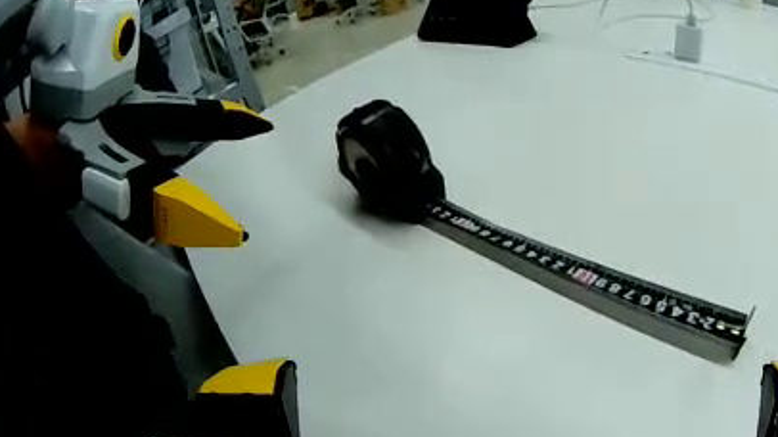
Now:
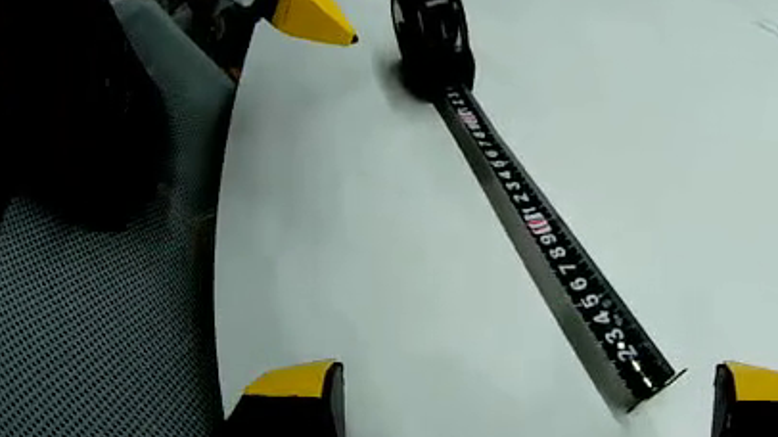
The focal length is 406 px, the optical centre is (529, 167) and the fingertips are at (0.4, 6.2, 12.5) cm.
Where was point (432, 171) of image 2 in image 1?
[457, 280]
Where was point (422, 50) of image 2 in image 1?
[389, 180]
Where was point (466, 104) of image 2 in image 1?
[453, 213]
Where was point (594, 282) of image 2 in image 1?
[655, 292]
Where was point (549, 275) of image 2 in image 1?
[617, 307]
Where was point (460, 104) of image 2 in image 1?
[448, 215]
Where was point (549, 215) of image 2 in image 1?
[588, 266]
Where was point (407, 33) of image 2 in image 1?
[365, 170]
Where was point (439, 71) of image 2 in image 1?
[414, 194]
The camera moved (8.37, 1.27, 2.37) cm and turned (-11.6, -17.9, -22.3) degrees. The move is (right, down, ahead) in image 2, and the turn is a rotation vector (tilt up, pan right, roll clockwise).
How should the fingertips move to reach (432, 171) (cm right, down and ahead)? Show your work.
In image 1: (457, 280)
Lens distortion: small
Without the rotation = (457, 280) rotated by (11.6, 17.9, 22.3) degrees = (562, 185)
Parallax in x = 562 − 432 = 130 px
Pixels from centre = 562 − 529 = 33 px
Depth = (focal length × move right − pixels from centre × move ahead) / parallax = (406 × 8.37 − 33 × 2.37) / 130 = (3398.22 − 78.21) / 130 = 3320.01 / 130 = 25.5 cm
Right of the camera ≈ -6.3 cm
Down from the camera ≈ 0.3 cm
Offset = (right, down, depth) − fingertips = (-6.3, 0.3, 25.5) − (0.4, 6.2, 12.5) = (-6.7, -5.9, 13.0) cm
Between the fingers? no
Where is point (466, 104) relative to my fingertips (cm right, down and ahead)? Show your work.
In image 1: (453, 213)
Lens distortion: small
Without the rotation = (453, 213) rotated by (11.6, 17.9, 22.3) degrees = (583, 124)
Parallax in x = 583 − 466 = 117 px
Pixels from centre = 583 − 529 = 54 px
Depth = (focal length × move right − pixels from centre × move ahead) / parallax = (406 × 8.37 − 54 × 2.37) / 117 = (3398.22 − 127.98) / 117 = 3270.24 / 117 = 28.0 cm
Right of the camera = (x − centre x) × depth / focal length = (466 − 529) × 28.0 / 406 = -4.3 cm
Down from the camera = (y − centre y) × depth / focal length = (104 − 167) × 28.0 / 406 = -4.3 cm
Offset = (right, down, depth) − fingertips = (-4.3, -4.3, 28.0) − (0.4, 6.2, 12.5) = (-4.7, -10.5, 15.5) cm
Between the fingers? no
